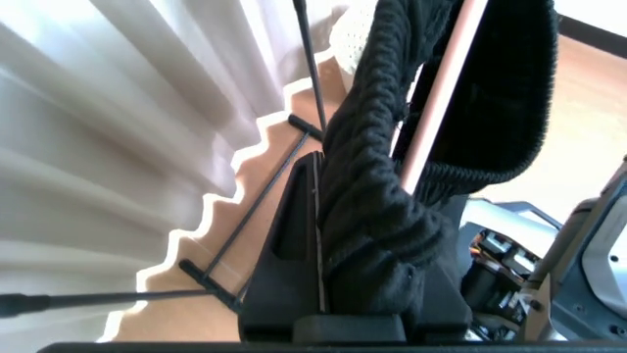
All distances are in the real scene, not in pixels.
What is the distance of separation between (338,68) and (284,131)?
1.353ft

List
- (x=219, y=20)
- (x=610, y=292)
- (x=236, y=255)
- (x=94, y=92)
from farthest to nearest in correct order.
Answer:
(x=236, y=255) > (x=219, y=20) > (x=94, y=92) > (x=610, y=292)

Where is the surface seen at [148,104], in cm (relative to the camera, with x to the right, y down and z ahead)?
(-44.3, -20.2, 87.7)

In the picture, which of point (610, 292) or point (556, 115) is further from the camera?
point (556, 115)

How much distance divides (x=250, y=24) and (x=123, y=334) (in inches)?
50.89

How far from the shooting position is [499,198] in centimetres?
127.1

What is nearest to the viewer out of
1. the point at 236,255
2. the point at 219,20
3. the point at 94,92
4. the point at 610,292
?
the point at 610,292

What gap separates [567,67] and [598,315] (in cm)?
150.9

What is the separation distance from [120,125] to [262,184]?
69.4cm

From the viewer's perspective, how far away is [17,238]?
76.3cm

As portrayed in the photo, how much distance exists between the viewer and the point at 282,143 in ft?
4.83

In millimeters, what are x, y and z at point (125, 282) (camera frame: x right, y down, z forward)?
(-723, 412, 1253)

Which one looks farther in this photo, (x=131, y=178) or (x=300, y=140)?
(x=300, y=140)

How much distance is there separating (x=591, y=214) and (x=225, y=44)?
977 mm

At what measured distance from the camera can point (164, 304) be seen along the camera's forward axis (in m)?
1.32

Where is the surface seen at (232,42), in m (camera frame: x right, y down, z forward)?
(-0.244, -0.427, 1.009)

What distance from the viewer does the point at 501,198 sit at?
4.171ft

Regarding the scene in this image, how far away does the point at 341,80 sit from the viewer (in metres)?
1.52

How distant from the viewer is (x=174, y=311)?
4.303 ft

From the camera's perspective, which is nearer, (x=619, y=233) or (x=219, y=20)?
(x=619, y=233)

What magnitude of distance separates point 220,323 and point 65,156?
32.87 inches

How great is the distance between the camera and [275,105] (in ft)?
4.70

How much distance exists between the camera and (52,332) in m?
1.04
